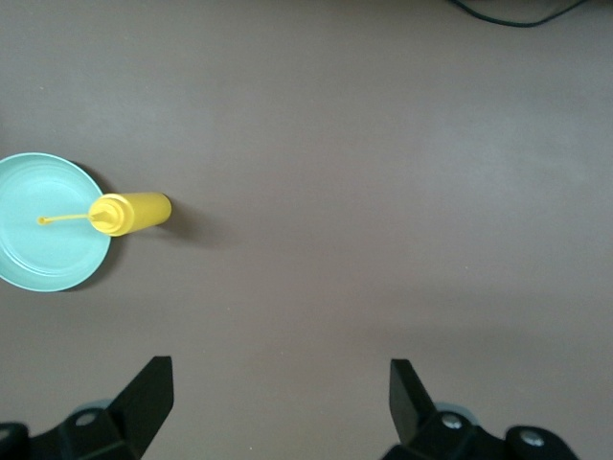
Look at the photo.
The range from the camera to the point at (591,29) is 52.7cm.
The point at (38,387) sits 57.6cm from the camera.
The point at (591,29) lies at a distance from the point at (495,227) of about 31.0cm.
